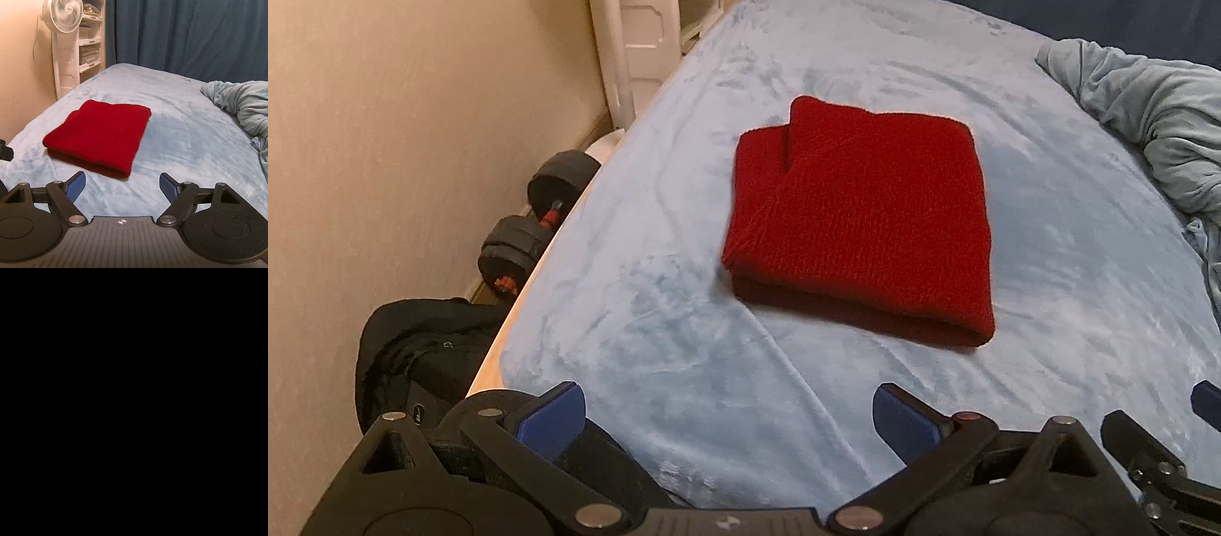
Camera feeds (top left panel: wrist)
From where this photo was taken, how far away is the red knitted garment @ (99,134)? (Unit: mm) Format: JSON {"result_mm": 429}
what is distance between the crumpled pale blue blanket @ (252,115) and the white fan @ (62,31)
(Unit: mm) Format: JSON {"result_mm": 1175}
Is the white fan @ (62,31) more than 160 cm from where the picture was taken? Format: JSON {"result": false}
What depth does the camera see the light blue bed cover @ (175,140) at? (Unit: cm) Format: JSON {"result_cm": 57}
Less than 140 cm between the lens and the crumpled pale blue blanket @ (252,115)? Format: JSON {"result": true}
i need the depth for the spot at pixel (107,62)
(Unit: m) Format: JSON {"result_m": 1.51}
